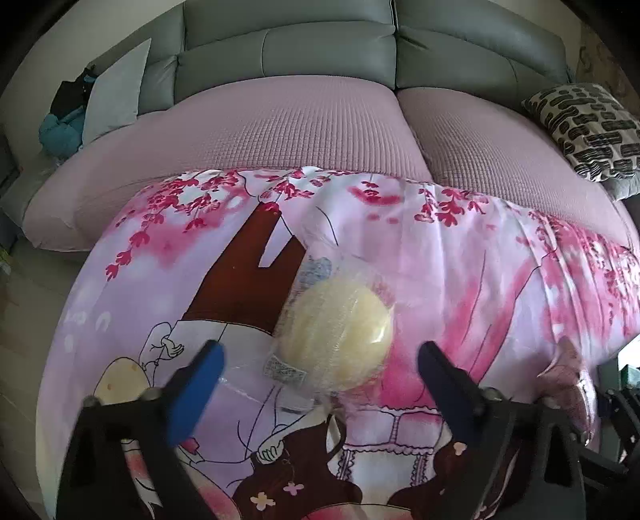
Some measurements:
- Estimate the distance between the camera and the point at (419, 453). In cm, please. Return JSON.
- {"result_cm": 10.6}
- Estimate the distance between the camera and the point at (178, 237). In cm, please. Return JSON.
- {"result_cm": 19.2}
- Estimate the distance between the camera and the point at (518, 377). In cm, please. Return JSON.
- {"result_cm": 12.0}
- Estimate the distance between the camera and the point at (116, 308). In cm, please. Return JSON.
- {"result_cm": 15.2}
- Estimate the distance between the camera and the point at (385, 168). In cm, please. Return JSON.
- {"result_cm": 27.1}
- Estimate the distance between the camera and the point at (457, 377). In cm, please. Return JSON.
- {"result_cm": 7.5}
- Where along the depth axis is the point at (227, 258), counting from the camera in cm? Return JSON.
- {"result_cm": 17.6}
